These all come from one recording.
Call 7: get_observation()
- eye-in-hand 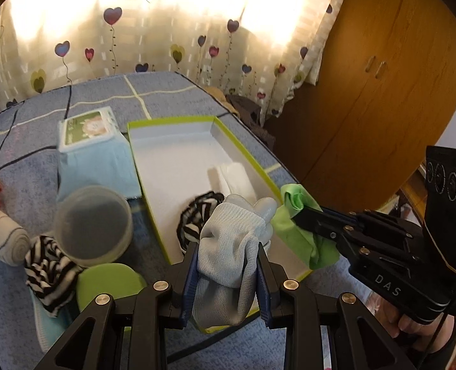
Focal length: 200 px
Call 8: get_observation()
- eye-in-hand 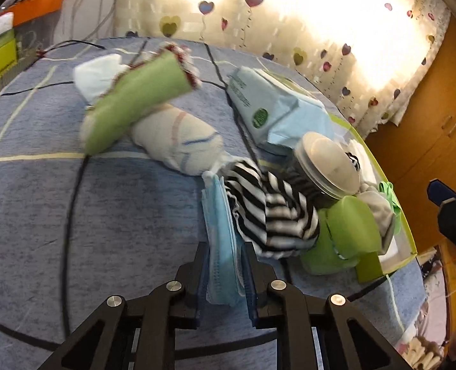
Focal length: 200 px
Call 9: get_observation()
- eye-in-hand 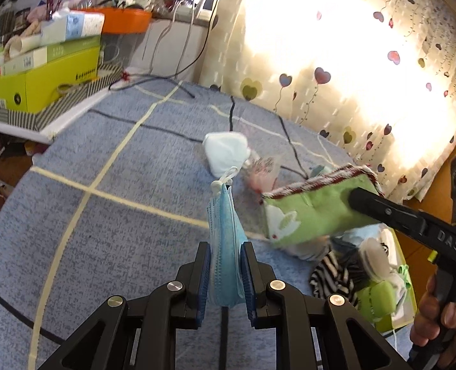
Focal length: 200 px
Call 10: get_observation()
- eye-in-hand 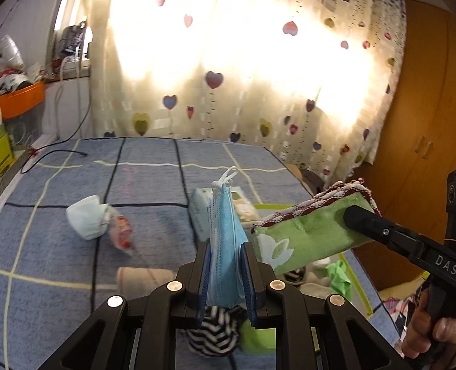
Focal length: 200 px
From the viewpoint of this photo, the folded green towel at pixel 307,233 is 5.9 inches away.
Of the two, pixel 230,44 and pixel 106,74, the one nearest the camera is pixel 106,74.
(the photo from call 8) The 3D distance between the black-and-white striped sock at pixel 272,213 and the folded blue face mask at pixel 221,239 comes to 1.4 inches.
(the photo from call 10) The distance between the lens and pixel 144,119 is 21.9 inches.
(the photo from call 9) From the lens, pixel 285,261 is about 8.5 inches away.
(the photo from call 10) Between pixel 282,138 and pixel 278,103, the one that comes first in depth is pixel 278,103.
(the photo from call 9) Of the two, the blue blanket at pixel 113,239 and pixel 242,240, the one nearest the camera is pixel 242,240.
